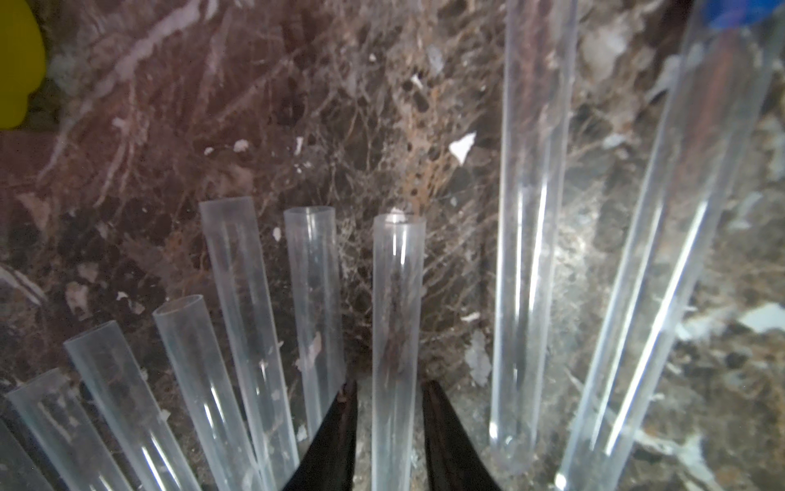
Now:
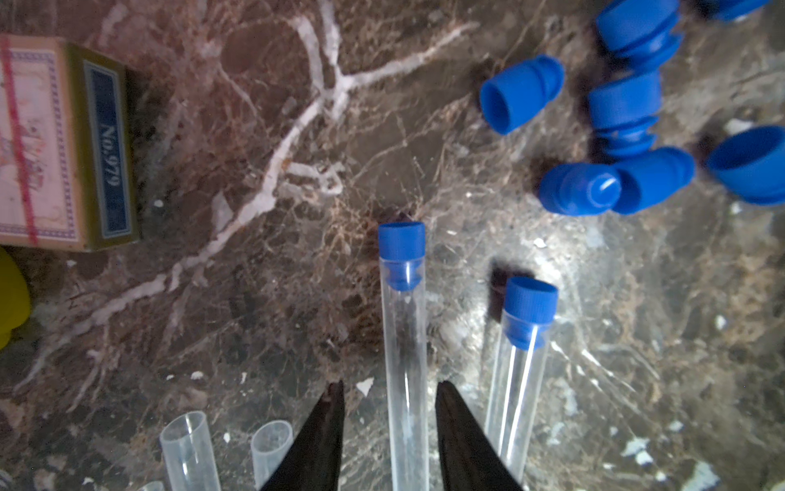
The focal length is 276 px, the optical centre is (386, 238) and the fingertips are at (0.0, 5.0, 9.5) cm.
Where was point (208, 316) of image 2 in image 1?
[255, 54]
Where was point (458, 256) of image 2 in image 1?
out of view
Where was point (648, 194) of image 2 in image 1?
out of view
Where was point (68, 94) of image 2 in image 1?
out of view
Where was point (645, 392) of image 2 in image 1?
out of view
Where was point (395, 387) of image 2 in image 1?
[510, 144]
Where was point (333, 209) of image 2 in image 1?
out of view
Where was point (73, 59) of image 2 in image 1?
out of view
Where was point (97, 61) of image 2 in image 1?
out of view
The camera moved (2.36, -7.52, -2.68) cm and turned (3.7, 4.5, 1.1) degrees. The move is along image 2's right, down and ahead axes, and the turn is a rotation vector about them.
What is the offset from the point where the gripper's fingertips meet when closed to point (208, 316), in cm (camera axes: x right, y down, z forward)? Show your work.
Match in image 1: (255, 54)
Lens distortion: small
Corrected for the turn = (255, 54) rotated by (-3.7, -4.5, -1.1) degrees = (230, 75)
Parallax in y = 75 - 316 = -241 px
Pixels from centre = 75 - 238 = -163 px
Depth = (focal length × move down - pixels from centre × move ahead) / parallax = (276 × (-7.52) - (-163) × (-2.68)) / (-241) = (-2075.52 - 436.84) / (-241) = -2512.36 / (-241) = 10.4 cm
Right of the camera ≈ -6.7 cm
Down from the camera ≈ 2.8 cm
Offset = (right, down, depth) - fingertips = (-6.7, 2.8, 10.4) - (0.0, 5.0, 9.5) = (-6.7, -2.2, 0.9) cm
Between the fingers? no
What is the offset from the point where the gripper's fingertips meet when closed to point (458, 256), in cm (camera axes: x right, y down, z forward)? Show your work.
Match in image 1: out of view, so can't triangulate
Depth ≈ 9.9 cm
Right of the camera = (x - centre x) × depth / focal length = (458 - 386) × 9.9 / 276 = 2.6 cm
Down from the camera = (y - centre y) × depth / focal length = (256 - 238) × 9.9 / 276 = 0.6 cm
Offset = (right, down, depth) - fingertips = (2.6, 0.6, 9.9) - (0.0, 5.0, 9.5) = (2.6, -4.4, 0.4) cm
Between the fingers? no
